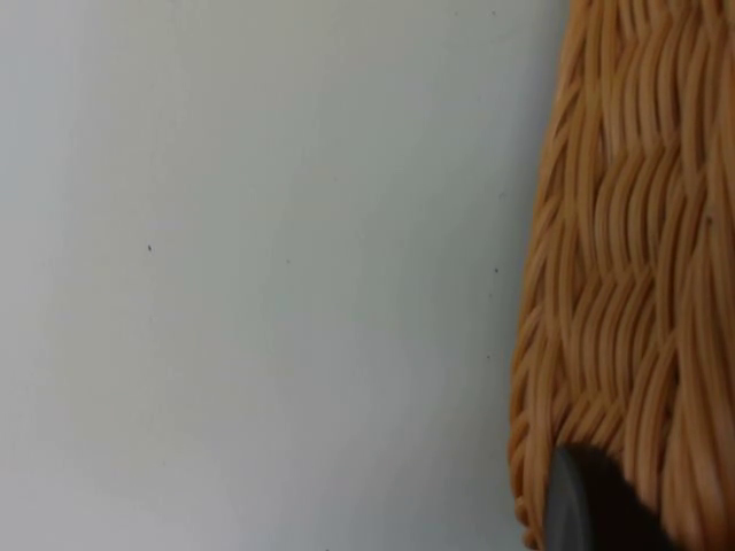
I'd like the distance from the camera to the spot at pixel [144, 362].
Roughly 17.1 cm
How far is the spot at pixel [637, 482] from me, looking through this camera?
Roughly 9.9 cm
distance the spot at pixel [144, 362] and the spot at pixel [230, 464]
Roughly 3.6 cm
